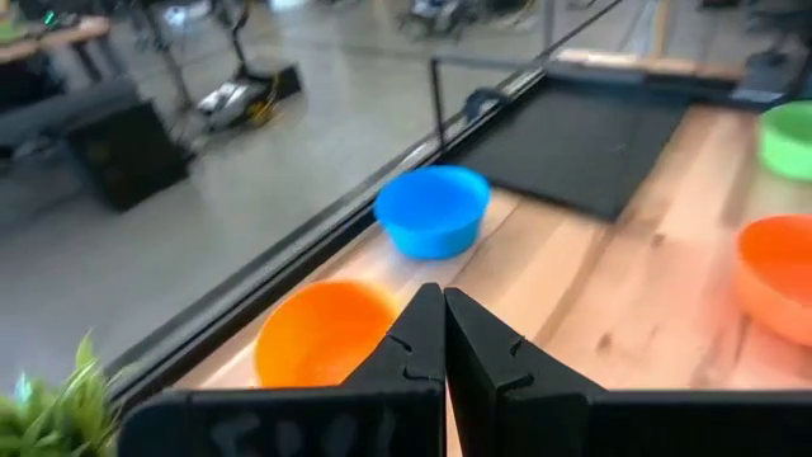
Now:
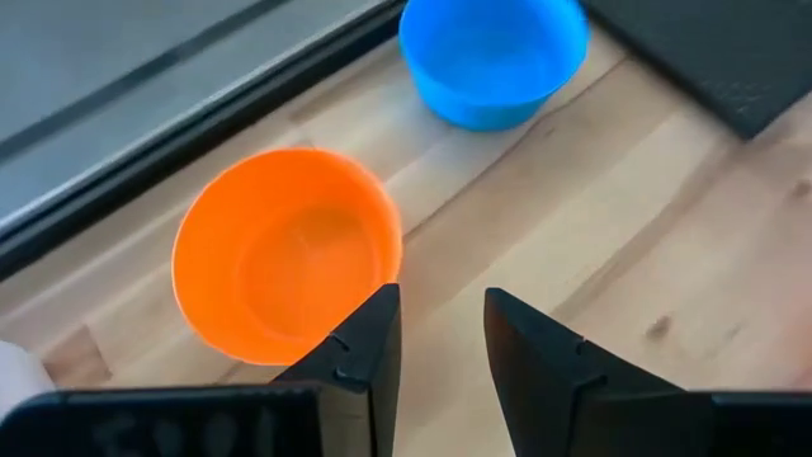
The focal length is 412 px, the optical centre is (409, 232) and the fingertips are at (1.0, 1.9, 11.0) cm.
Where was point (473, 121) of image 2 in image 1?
[435, 251]
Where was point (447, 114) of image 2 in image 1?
[418, 252]
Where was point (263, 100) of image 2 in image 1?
[300, 268]
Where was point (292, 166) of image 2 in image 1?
[326, 292]
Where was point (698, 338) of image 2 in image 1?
[633, 339]
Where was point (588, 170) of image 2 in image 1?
[519, 264]
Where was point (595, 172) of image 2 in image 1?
[525, 263]
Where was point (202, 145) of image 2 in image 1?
[267, 300]
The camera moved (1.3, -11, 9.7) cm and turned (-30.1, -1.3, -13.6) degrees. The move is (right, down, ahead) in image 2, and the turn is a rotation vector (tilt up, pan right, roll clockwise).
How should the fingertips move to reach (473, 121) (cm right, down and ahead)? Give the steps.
In image 1: (435, 251)
Lens distortion: small
With the camera's turn undone = (435, 251) rotated by (30.1, 1.3, 13.6) degrees = (471, 28)
Disparity in y = 28 - 121 = -93 px
Pixels from centre = 28 - 232 = -204 px
Depth = (focal length · move down - pixels from centre · move ahead) / disparity = (412 · (-11) - (-204) · 9.7) / (-93) = (-4532 - (-1978.8)) / (-93) = -2553.2 / (-93) = 27.5 cm
Right of the camera = (x - centre x) · depth / focal length = (473 - 409) · 27.5 / 412 = 4.3 cm
Down from the camera = (y - centre y) · depth / focal length = (121 - 232) · 27.5 / 412 = -7.4 cm
From the fingertips = (right, down, depth) - fingertips = (4.3, -7.4, 27.5) - (1.0, 1.9, 11.0) = (3.3, -9.3, 16.5) cm
Would the fingertips close on that exact spot? no
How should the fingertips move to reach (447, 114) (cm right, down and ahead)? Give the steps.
In image 1: (418, 252)
Lens distortion: small
With the camera's turn undone = (418, 252) rotated by (30.1, 1.3, 13.6) degrees = (452, 25)
Disparity in y = 25 - 114 = -89 px
Pixels from centre = 25 - 232 = -207 px
Depth = (focal length · move down - pixels from centre · move ahead) / disparity = (412 · (-11) - (-207) · 9.7) / (-89) = (-4532 - (-2007.9)) / (-89) = -2524.1 / (-89) = 28.4 cm
Right of the camera = (x - centre x) · depth / focal length = (447 - 409) · 28.4 / 412 = 2.6 cm
Down from the camera = (y - centre y) · depth / focal length = (114 - 232) · 28.4 / 412 = -8.1 cm
From the fingertips = (right, down, depth) - fingertips = (2.6, -8.1, 28.4) - (1.0, 1.9, 11.0) = (1.6, -10.0, 17.4) cm
Would the fingertips close on that exact spot? no
